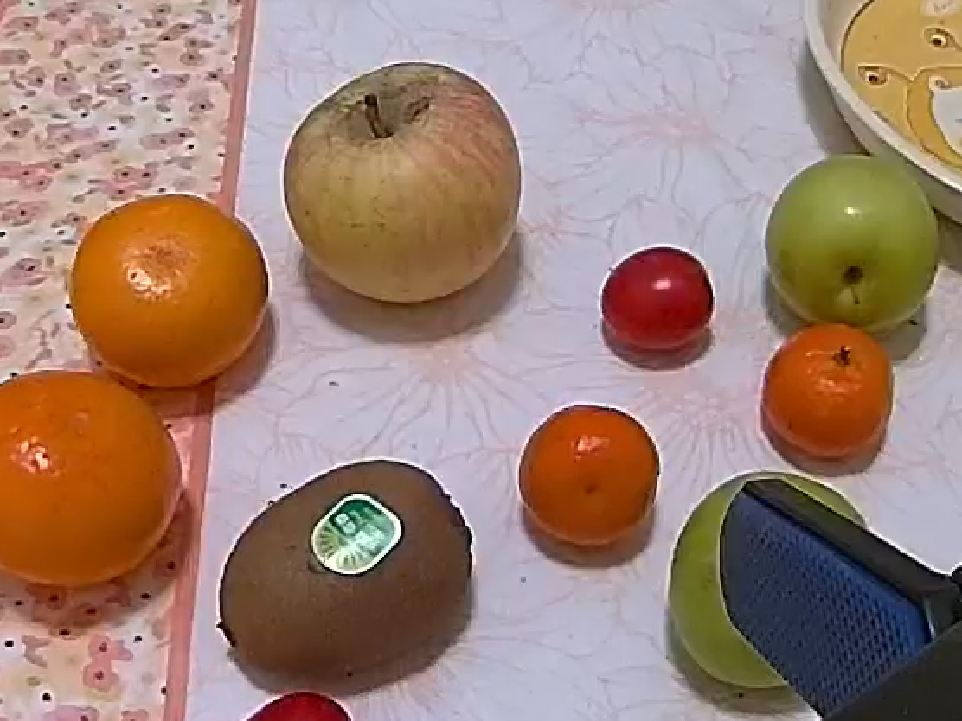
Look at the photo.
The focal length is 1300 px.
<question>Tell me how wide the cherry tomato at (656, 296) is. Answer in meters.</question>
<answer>Approx. 0.033 meters</answer>
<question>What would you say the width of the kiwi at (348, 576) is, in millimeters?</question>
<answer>Approx. 64 millimeters</answer>
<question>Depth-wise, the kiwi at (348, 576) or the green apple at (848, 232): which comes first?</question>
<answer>The kiwi</answer>
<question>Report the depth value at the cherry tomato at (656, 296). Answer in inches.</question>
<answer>Approx. 14.6 inches</answer>
